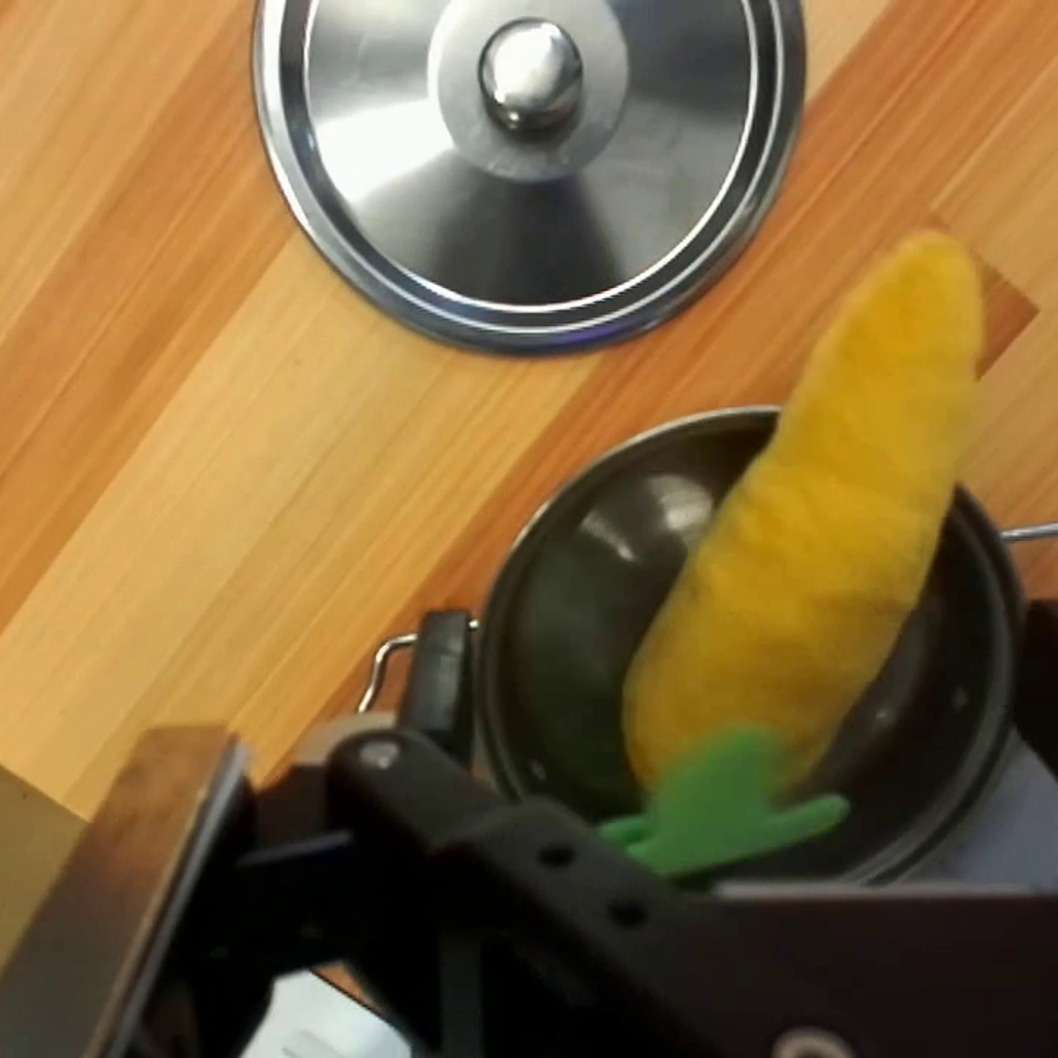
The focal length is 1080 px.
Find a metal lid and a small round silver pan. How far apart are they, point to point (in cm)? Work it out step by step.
Metal lid: pixel (396, 162), depth ~ 19.1 cm
Small round silver pan: pixel (570, 614), depth ~ 20.4 cm
Offset across the image ~ 8.7 cm
Depth offset = 20.4 - 19.1 = 1.3 cm
Total distance = sqrt(offset across the image**2 + depth offset**2) = sqrt(8.7**2 + 1.3**2) = 8.8 cm
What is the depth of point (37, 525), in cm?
20.7
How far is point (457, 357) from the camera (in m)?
0.20
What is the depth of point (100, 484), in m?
0.20
